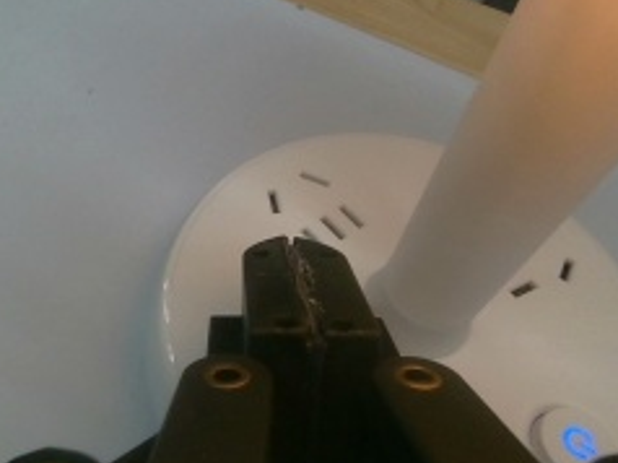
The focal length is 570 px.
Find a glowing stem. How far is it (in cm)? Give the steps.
Pixel: (515, 128)
Opposite edges: (494, 57), (613, 165)
Span in pixels = √((613 − 494)² + (165 − 57)²) = 161 px
True span ≈ 2.2 cm
Distance = focal length × true span / span in pixels = 570 × 2.2 / 161 = 7.8 cm
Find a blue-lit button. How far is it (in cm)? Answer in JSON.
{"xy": [577, 443], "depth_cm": 11.2}
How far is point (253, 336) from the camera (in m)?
0.075
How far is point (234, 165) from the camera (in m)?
0.189
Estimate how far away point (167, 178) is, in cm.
18.3
